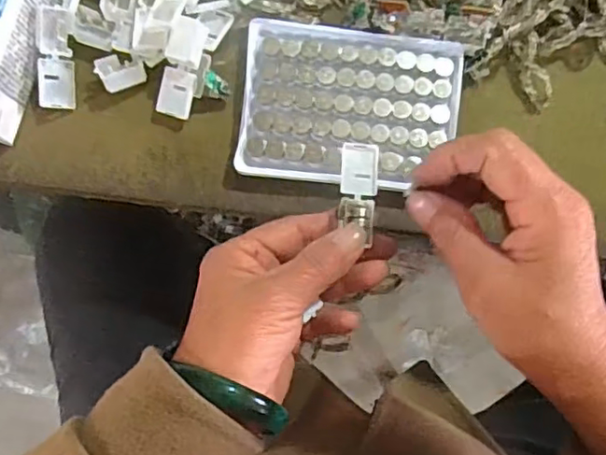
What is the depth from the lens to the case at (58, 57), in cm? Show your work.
Edge pixels: (54, 6), (57, 110)
Physical size across the view ≈ 6.0 cm
Size in the image = √((57 − 54)² + (110 − 6)²) = 104 px
Focal length ≈ 590 px
Depth = focal length × physical size / size in the image = 590 × 6.0 / 104 = 34.0 cm
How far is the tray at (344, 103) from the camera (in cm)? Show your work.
Edge pixels: (243, 95), (458, 120)
Physical size across the view ≈ 12.9 cm
Size in the image = √((458 − 243)² + (120 − 95)²) = 216 px
Depth = focal length × physical size / size in the image = 590 × 12.9 / 216 = 35.2 cm
